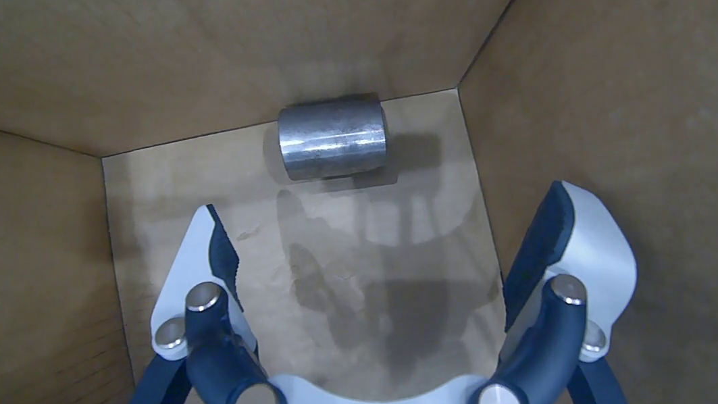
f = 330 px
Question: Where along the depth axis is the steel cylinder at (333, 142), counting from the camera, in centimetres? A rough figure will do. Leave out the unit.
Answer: 16

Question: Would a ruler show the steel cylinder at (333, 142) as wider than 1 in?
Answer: Yes

